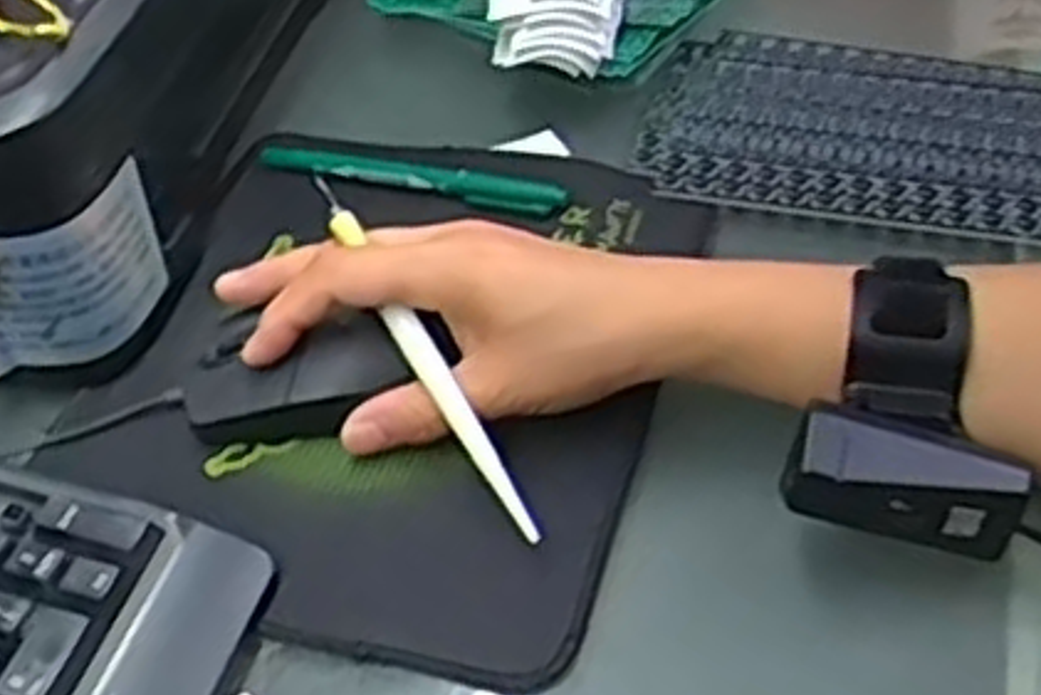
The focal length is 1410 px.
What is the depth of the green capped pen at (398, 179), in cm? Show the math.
Edges: (261, 152), (568, 205)
Physical size parallel to the image plane ≈ 13.1 cm
Size in pixels = √((568 − 261)² + (205 − 152)²) = 312 px
Depth = focal length × physical size / size in pixels = 1410 × 13.1 / 312 = 59.2 cm
